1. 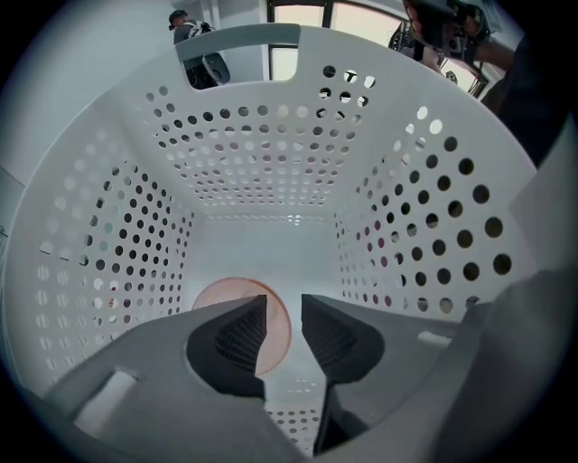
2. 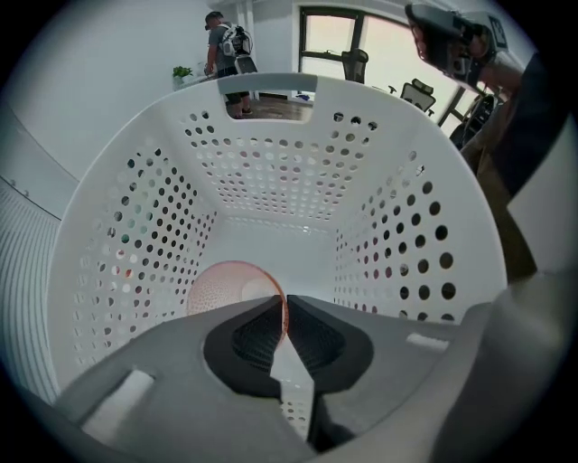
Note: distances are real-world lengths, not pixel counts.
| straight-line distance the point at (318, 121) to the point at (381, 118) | 2.2 inches. |
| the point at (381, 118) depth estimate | 3.3 inches. |
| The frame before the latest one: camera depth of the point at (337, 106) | 4.7 inches. |
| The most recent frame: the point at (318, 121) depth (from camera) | 4.0 inches. |
